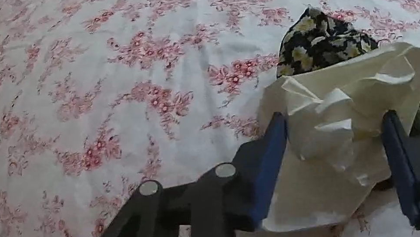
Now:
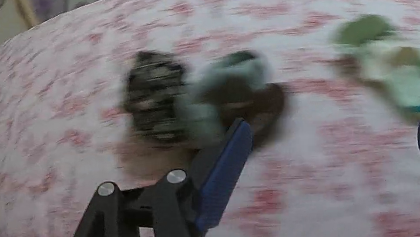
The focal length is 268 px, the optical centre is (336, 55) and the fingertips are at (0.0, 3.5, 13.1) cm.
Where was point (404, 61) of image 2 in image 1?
out of view
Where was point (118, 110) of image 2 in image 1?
[241, 73]
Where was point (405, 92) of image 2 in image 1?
out of view
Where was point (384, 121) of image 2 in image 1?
out of view
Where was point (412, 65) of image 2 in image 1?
out of view
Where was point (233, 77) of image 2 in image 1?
out of view
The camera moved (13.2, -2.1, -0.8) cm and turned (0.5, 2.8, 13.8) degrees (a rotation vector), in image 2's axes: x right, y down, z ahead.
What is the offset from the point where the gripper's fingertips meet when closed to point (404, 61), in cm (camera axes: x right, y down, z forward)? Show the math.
Match in image 1: out of view, so can't triangulate
Estimated depth ≈ 22.8 cm
Right of the camera ≈ 6.0 cm
Down from the camera ≈ 0.5 cm
From the fingertips = (right, down, depth) − fingertips = (6.0, 0.5, 22.8) − (0.0, 3.5, 13.1) = (6.0, -3.0, 9.7) cm
If I closed now, would that point be between the fingertips? no
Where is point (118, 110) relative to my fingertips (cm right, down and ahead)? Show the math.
Match in image 1: (241, 73)
Lens distortion: too large to triangulate
Estimated depth ≈ 18.4 cm
Right of the camera ≈ -20.4 cm
Down from the camera ≈ 5.1 cm
From the fingertips = (right, down, depth) − fingertips = (-20.4, 5.1, 18.4) − (0.0, 3.5, 13.1) = (-20.4, 1.6, 5.3) cm
If I closed now, would that point be between the fingertips? no
